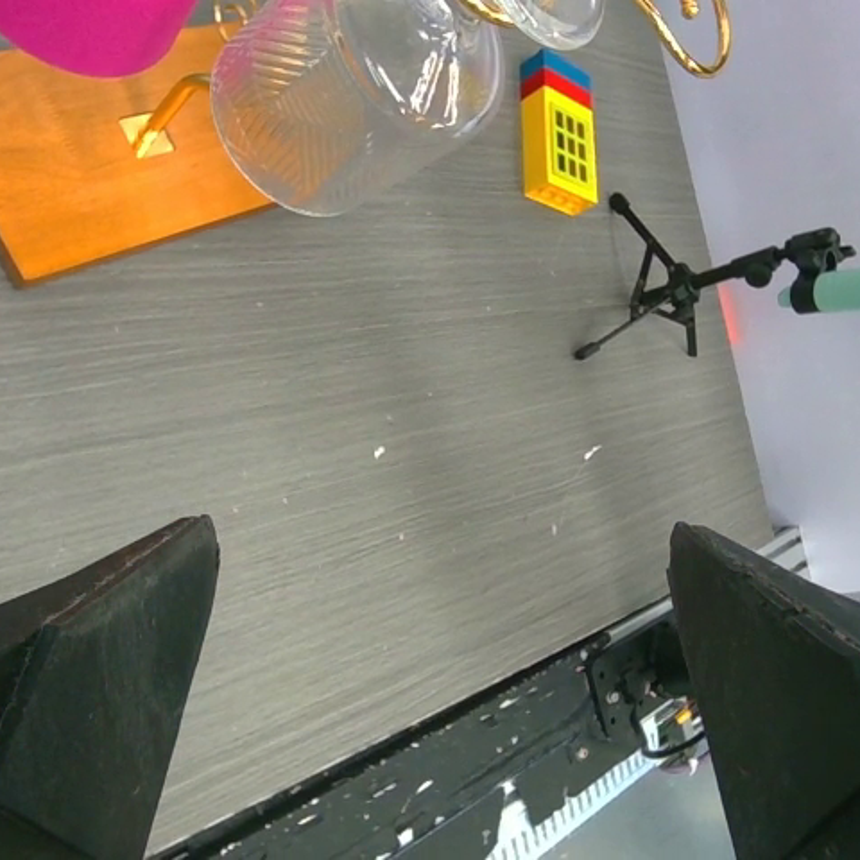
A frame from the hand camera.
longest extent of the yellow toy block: 107 mm.
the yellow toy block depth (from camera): 691 mm.
